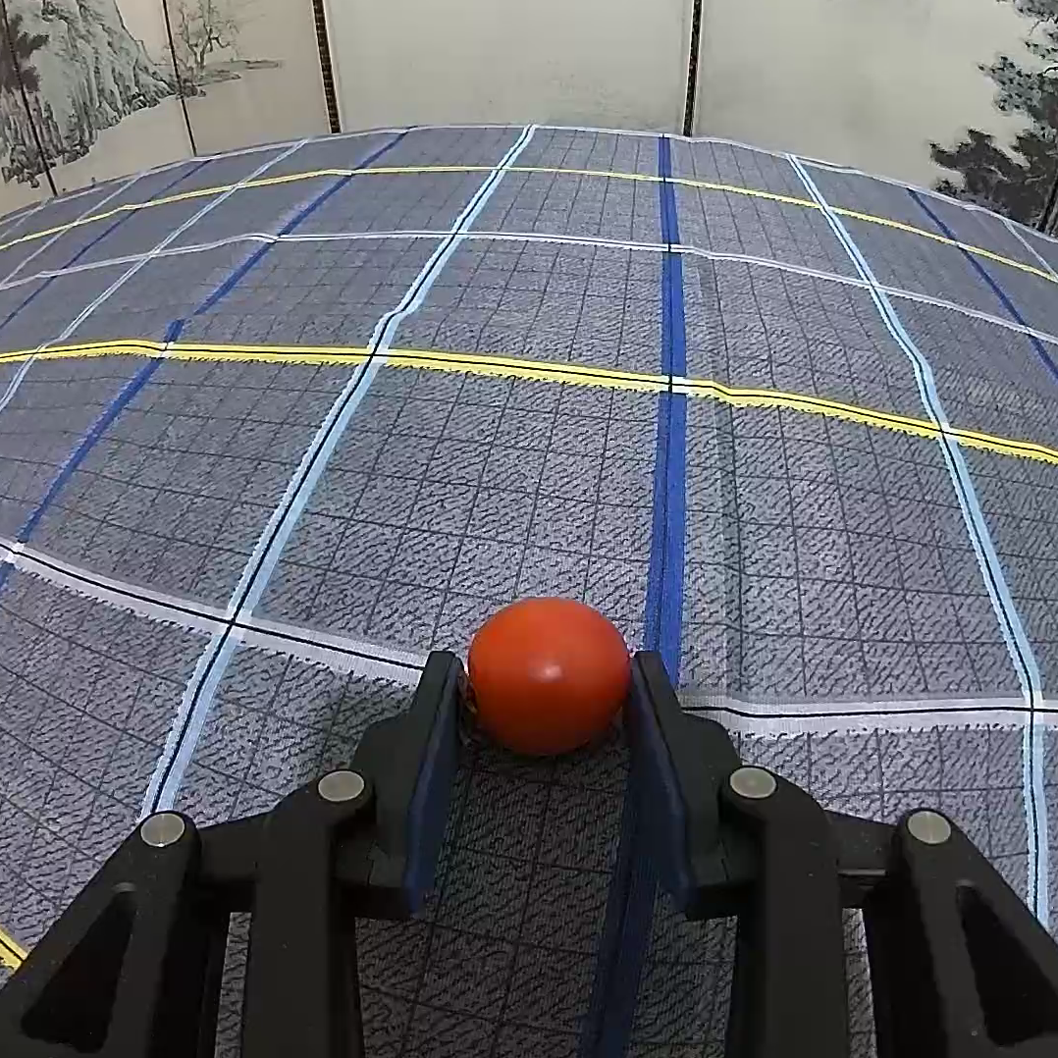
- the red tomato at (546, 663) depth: 102 millimeters
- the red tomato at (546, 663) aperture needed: 29 millimeters
